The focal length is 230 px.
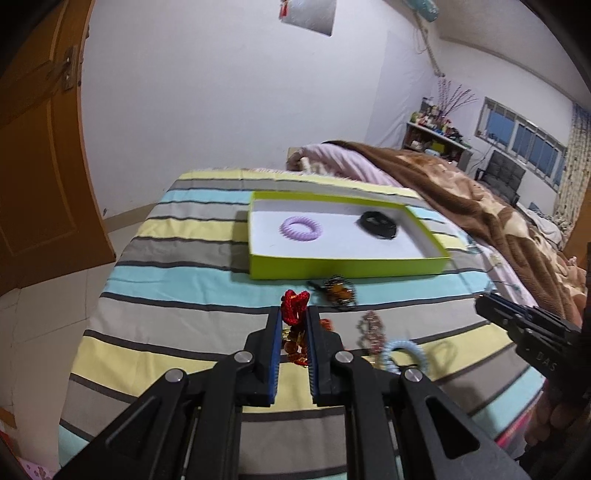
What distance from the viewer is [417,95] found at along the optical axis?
1.749 metres

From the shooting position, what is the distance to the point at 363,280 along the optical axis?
261mm

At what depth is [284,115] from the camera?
1.257 m

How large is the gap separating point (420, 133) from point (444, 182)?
1.808 meters

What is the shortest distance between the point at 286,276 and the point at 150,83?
1206mm

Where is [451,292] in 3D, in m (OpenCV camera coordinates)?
(0.230, 0.056, 0.264)

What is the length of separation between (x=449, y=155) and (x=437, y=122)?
435 mm

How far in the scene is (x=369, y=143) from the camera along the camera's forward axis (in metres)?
1.837

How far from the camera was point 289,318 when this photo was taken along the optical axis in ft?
0.361

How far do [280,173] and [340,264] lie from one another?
1.039 feet

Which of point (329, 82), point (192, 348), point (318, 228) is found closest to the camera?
point (192, 348)

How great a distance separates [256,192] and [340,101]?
5.069 feet

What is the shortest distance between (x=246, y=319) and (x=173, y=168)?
1.214 metres

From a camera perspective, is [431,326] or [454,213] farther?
[454,213]

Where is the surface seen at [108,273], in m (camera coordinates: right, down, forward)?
(-0.833, 0.090, 0.784)

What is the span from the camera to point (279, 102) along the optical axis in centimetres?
118.1

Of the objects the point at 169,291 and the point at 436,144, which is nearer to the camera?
the point at 169,291

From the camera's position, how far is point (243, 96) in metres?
1.046

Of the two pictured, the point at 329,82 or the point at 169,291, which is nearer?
the point at 169,291

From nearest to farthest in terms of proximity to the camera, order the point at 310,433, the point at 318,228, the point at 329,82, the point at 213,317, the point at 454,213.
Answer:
the point at 310,433 < the point at 213,317 < the point at 318,228 < the point at 454,213 < the point at 329,82

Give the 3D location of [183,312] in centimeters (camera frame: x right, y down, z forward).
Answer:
(-10.3, 5.6, 19.5)

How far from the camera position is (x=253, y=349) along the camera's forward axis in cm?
8.1

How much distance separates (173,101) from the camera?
33.72 inches
